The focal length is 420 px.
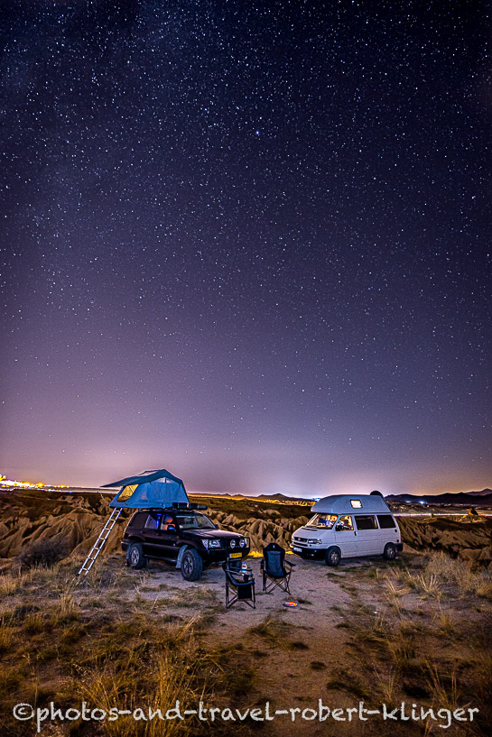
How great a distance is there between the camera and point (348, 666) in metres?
5.51

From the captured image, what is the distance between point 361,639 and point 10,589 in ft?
25.7

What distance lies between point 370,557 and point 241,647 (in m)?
11.2

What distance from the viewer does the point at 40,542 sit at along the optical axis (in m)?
15.8

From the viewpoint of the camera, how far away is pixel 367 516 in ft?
49.6

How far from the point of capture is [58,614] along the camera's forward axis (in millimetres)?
7398

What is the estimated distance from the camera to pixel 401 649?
19.6 feet

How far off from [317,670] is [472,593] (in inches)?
267

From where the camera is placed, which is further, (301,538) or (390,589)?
(301,538)

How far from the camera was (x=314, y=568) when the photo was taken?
44.7 ft

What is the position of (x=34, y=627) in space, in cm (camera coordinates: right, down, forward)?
(-340, 417, 675)

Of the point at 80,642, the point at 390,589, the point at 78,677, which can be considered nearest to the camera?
the point at 78,677

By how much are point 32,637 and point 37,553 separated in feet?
30.8

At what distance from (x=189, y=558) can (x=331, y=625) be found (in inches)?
205

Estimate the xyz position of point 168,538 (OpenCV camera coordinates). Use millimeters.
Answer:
(-2311, 5078, 12461)

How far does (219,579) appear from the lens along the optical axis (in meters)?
11.9

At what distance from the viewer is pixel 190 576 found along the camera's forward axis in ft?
37.3

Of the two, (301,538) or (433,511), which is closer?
(301,538)

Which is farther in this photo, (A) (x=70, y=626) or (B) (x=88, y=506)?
(B) (x=88, y=506)

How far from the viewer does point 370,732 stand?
402 centimetres

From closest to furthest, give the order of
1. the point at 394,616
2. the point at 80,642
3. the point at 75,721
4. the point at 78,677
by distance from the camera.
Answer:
the point at 75,721
the point at 78,677
the point at 80,642
the point at 394,616

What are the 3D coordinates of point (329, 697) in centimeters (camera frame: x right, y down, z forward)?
(91, 363, 461)

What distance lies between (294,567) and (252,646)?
7980 mm
